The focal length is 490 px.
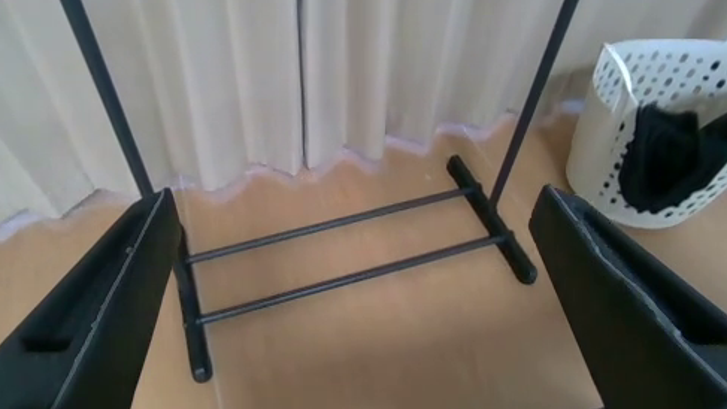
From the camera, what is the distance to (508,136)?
4.818 ft

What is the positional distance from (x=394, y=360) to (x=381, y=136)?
1.873 feet

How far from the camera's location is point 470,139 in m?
1.455

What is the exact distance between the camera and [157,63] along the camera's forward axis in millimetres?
979

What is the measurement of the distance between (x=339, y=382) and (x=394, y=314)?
19.4 cm

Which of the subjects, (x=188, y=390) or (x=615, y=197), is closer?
(x=188, y=390)

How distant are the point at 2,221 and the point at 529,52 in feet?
4.648

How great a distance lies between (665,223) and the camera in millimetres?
1213

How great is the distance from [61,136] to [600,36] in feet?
4.476

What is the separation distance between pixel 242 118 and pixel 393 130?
0.426 m

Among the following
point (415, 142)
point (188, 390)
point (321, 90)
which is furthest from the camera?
point (415, 142)

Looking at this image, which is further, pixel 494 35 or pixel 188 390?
pixel 494 35

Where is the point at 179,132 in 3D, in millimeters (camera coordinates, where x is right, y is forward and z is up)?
(-427, 1106, 169)

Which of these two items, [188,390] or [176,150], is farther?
[176,150]

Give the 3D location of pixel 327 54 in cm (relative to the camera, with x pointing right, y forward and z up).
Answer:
(-8.1, 106.6, 32.5)

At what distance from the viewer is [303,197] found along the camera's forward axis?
1275 mm

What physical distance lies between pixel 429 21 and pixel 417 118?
0.899 ft

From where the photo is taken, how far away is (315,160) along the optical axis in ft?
4.169

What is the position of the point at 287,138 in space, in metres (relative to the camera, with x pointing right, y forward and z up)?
(-0.189, 1.190, 0.163)

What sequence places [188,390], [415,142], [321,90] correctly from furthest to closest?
[415,142] → [321,90] → [188,390]

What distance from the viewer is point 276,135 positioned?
3.925 feet

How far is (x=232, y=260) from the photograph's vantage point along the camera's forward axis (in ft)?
3.715

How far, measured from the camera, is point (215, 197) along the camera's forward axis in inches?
49.59
